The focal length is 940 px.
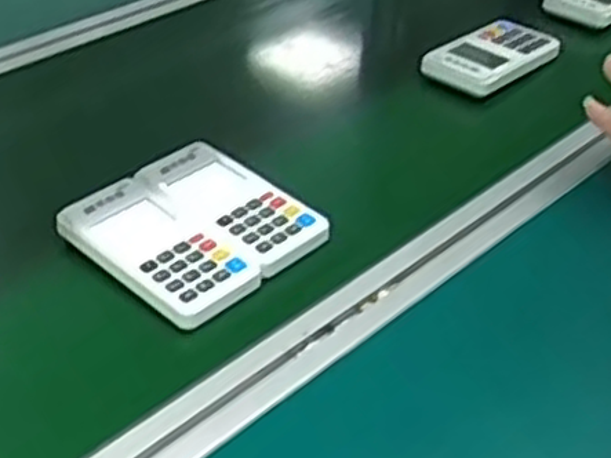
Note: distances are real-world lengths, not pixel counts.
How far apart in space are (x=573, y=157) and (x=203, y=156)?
274 millimetres

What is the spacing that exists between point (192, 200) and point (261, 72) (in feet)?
3.027

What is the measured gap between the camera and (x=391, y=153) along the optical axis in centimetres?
143.8

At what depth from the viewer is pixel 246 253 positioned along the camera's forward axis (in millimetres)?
618

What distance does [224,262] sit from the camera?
608 millimetres

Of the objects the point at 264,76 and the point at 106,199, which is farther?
the point at 264,76

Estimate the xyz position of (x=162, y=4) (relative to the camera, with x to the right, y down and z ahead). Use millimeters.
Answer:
(-220, -344, 1439)

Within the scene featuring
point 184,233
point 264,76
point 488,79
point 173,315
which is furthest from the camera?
point 264,76

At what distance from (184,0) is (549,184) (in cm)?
86.3

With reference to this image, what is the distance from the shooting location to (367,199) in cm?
159.9

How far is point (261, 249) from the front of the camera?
0.626m

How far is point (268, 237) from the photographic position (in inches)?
24.87

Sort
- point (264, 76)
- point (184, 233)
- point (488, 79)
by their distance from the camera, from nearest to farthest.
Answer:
1. point (184, 233)
2. point (488, 79)
3. point (264, 76)

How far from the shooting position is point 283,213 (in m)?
0.650

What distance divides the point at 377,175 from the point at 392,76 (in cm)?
26.6

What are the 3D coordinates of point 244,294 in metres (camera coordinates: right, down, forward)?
(-0.038, 0.041, 0.594)

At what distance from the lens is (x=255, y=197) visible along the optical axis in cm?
66.2

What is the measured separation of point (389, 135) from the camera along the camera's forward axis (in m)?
1.402

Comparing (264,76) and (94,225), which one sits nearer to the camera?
(94,225)

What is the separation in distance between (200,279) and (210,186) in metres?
0.101

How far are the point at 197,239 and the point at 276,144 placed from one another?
40.41 inches

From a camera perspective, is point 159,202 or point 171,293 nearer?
point 171,293

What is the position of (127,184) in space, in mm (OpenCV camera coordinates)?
(-126, -32, 665)
